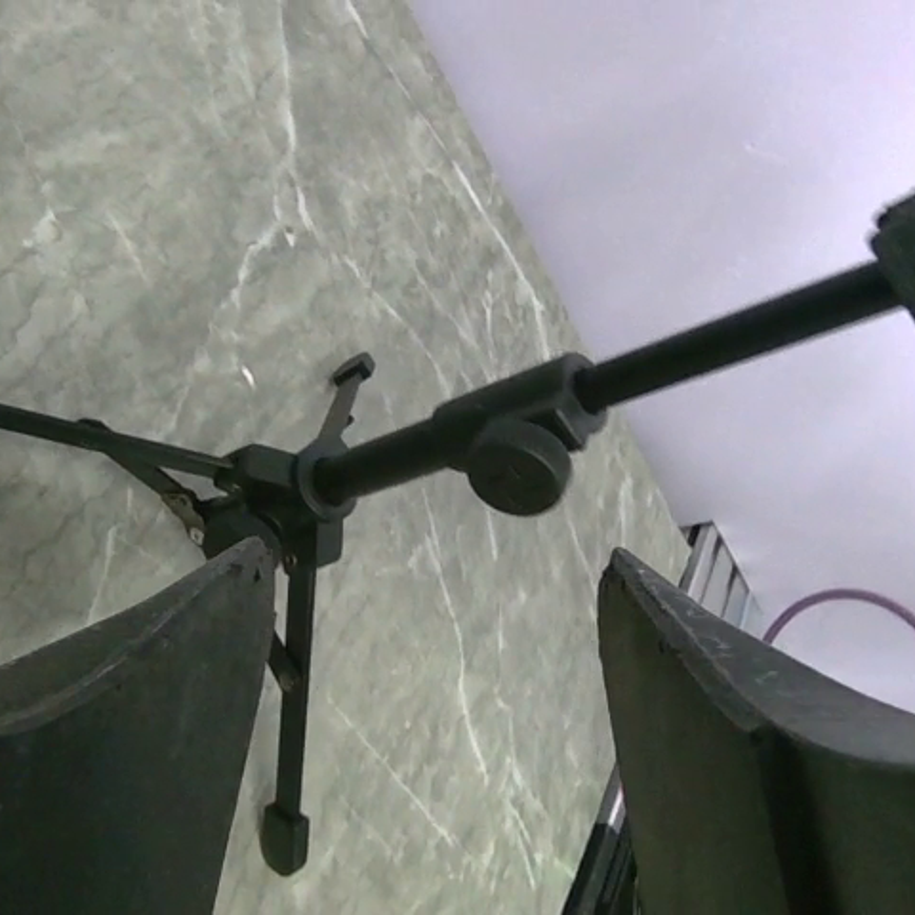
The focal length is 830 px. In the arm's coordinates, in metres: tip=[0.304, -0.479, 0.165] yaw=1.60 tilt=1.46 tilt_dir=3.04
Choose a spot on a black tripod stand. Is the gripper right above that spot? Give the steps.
Black tripod stand: at (508, 433)
Spot straight below the gripper: (48, 679)
Offset right in the picture ≈ 0.014 m
Offset up in the picture ≈ 0.031 m
Picture right, in the arm's axes = (cos(yaw), sin(yaw)) = (cos(1.60), sin(1.60)) = (-0.029, 1.000)
Picture up, in the arm's axes = (-sin(yaw), cos(yaw)) = (-1.000, -0.029)
Move = offset right * picture right + offset up * picture up = 0.014 * (-0.029, 1.000) + 0.031 * (-1.000, -0.029) = (-0.031, 0.013) m
New position = tip + move = (0.304, -0.479) + (-0.031, 0.013) = (0.273, -0.466) m
Length of the move = sqrt((-0.031)^2 + 0.013^2) = 0.034 m
Lined up (within 0.02 m)? 0.034 >= 0.02, so no
